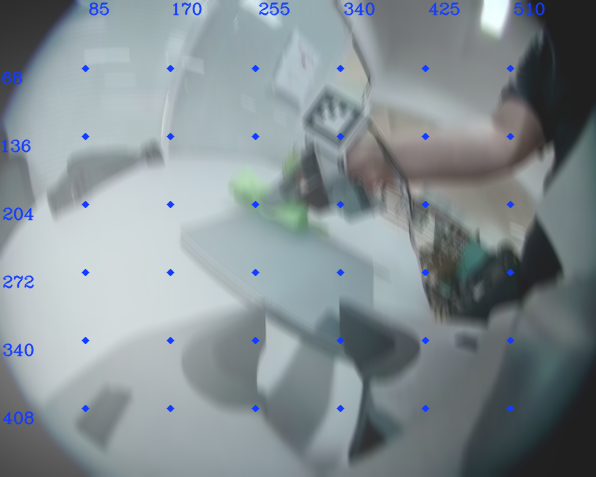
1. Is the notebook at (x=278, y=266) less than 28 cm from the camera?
Yes
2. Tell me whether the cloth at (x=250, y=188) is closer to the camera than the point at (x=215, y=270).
No
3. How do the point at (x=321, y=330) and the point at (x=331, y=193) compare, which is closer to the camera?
The point at (x=321, y=330).
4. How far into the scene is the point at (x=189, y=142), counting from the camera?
51.4 cm.
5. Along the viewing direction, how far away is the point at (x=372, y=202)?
17.1 cm from the camera.
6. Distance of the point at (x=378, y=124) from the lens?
Around 317.9 cm.
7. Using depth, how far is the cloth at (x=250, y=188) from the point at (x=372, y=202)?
Close to 18.0 cm.
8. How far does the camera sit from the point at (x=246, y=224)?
Depth: 18.2 cm.
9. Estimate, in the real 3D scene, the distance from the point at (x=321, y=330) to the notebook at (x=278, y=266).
7.0 cm or so.
